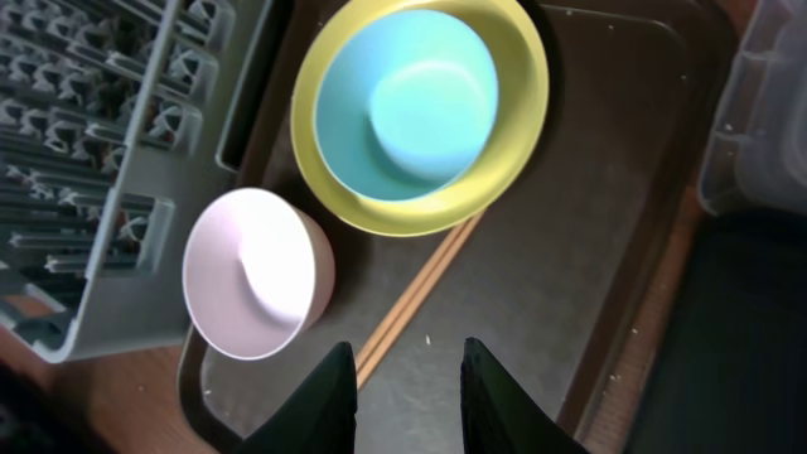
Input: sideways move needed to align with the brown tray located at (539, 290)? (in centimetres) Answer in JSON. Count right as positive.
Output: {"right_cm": 8.7}
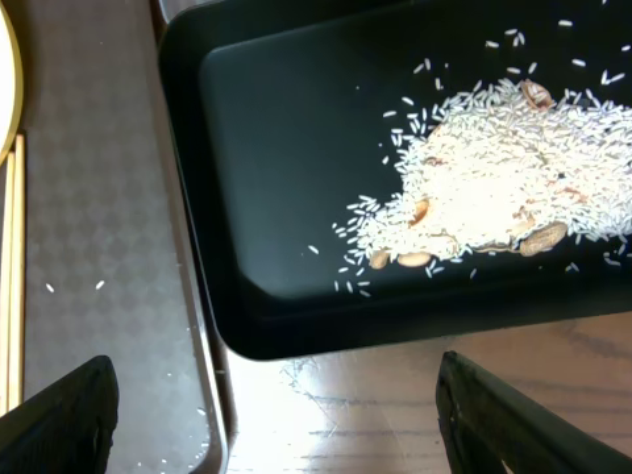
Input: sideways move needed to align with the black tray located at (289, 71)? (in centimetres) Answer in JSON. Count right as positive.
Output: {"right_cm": 1.0}
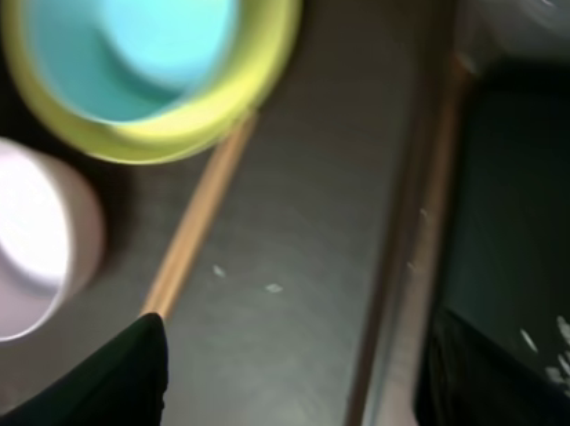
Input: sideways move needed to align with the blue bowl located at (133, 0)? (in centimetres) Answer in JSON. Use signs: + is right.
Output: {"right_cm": -9.8}
